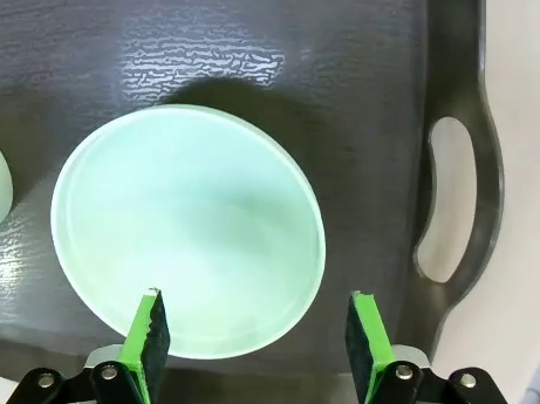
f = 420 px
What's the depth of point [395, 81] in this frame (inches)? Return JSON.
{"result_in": 7.2}
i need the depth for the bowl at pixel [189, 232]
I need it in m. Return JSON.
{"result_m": 0.190}
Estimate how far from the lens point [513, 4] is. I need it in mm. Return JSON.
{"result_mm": 166}
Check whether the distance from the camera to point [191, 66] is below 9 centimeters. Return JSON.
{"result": false}
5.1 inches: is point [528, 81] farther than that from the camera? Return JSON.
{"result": true}
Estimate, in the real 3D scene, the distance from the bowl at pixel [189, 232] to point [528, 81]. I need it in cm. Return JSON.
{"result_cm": 18.2}
